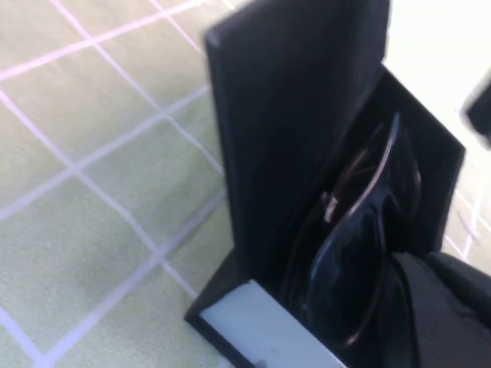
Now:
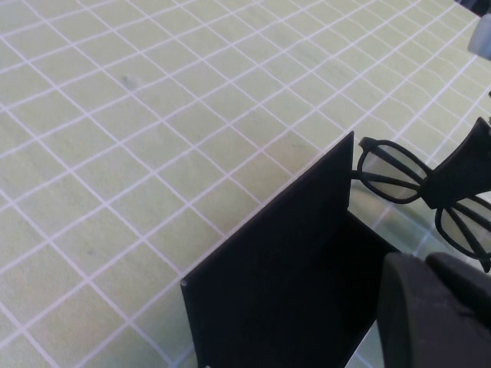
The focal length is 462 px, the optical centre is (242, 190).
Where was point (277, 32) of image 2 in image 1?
out of view
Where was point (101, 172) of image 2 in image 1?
out of view
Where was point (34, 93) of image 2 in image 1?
out of view
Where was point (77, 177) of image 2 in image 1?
out of view
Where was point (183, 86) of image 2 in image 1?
out of view
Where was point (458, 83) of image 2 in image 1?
out of view
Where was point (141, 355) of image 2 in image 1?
[100, 230]
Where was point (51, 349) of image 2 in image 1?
out of view
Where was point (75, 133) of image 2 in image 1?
out of view
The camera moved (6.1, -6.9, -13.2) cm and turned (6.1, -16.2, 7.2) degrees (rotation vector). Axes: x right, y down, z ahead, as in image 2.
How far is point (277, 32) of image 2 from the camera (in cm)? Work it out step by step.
In image 1: out of view, so can't triangulate
Estimated depth ≈ 56.3 cm
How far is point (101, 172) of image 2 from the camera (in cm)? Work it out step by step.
In image 1: out of view, so can't triangulate
Estimated depth ≈ 37.5 cm
